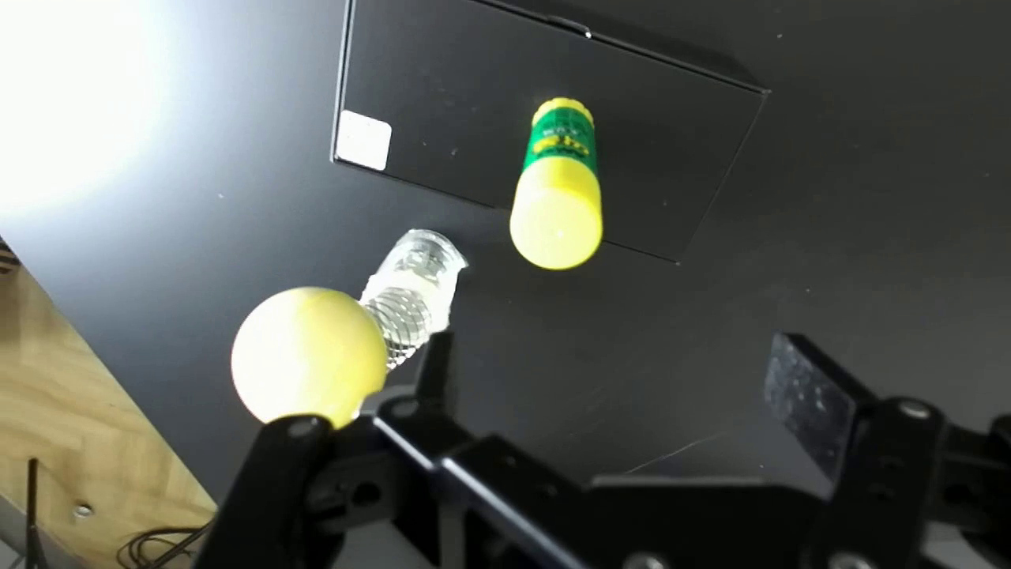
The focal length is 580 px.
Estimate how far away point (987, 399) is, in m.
0.444
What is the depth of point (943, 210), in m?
0.370
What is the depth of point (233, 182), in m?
0.409
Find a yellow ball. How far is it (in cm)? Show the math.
Position in the image: (310, 346)
Edge pixels: (232, 350), (385, 362)
Size in the image = √((385 − 232)² + (362 − 350)²) = 153 px
True size ≈ 7.1 cm
Depth = focal length × true size / size in the image = 580 × 7.1 / 153 = 26.9 cm
